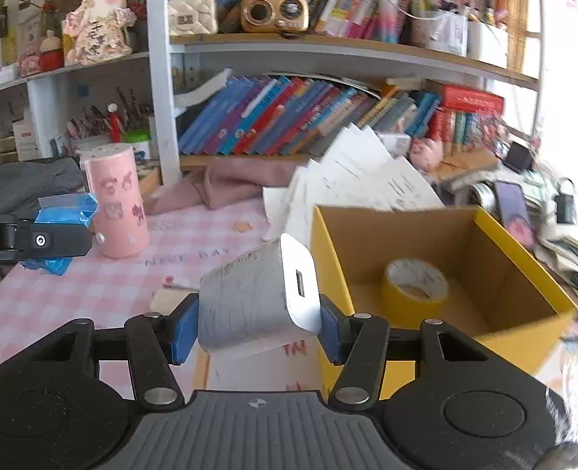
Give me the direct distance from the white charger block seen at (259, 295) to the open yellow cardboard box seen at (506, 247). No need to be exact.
0.35 meters
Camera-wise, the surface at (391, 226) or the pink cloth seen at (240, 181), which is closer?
the surface at (391, 226)
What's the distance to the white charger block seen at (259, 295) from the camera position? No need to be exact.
0.11 meters
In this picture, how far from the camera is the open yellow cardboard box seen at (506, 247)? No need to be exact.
0.33 meters
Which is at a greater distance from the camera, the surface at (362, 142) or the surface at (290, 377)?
the surface at (362, 142)
